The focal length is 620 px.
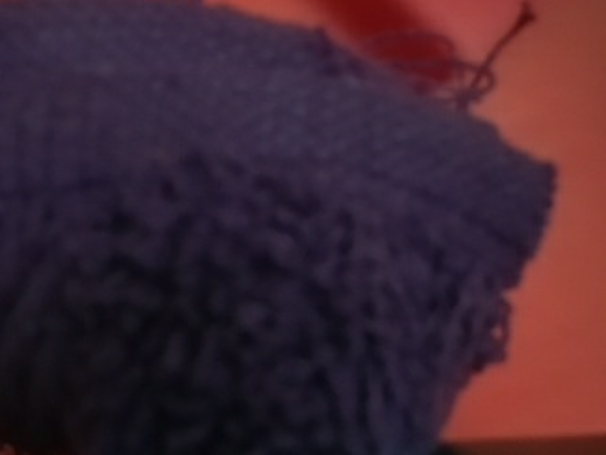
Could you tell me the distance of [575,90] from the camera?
116 millimetres

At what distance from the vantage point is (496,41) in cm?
11.0

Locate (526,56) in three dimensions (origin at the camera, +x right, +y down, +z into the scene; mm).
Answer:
(40, -31, 114)

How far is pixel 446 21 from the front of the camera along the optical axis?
0.107 metres

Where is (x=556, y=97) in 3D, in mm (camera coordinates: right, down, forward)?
(46, -24, 115)

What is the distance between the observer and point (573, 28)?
0.116 metres

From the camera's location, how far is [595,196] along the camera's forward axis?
0.378 ft

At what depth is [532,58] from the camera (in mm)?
115

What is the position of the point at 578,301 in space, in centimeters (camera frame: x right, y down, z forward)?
(5.1, 1.3, 11.4)

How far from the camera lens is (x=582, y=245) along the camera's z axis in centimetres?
11.4

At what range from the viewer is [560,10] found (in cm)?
11.6

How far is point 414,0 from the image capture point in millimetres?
105

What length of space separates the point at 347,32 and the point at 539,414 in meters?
0.076
